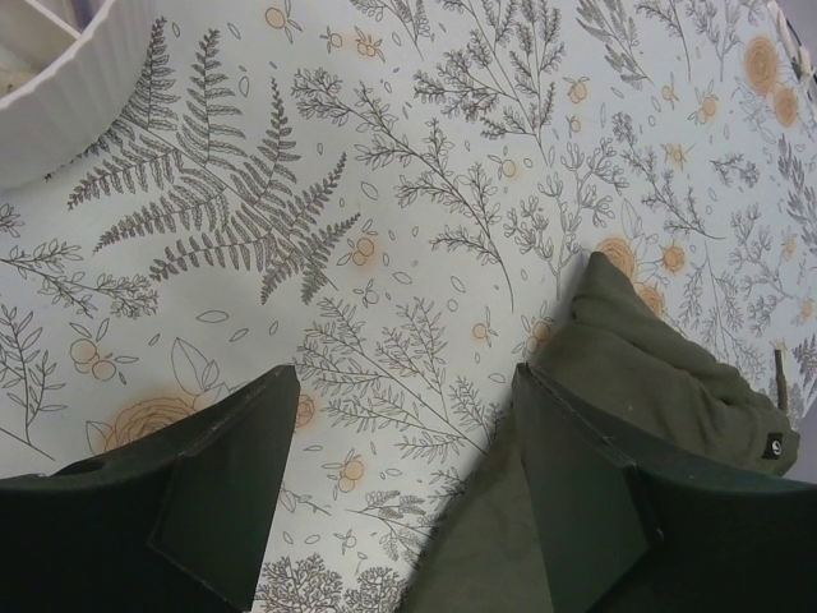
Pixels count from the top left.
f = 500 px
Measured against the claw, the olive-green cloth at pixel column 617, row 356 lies right.
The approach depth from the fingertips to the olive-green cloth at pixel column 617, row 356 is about 0.073 m.
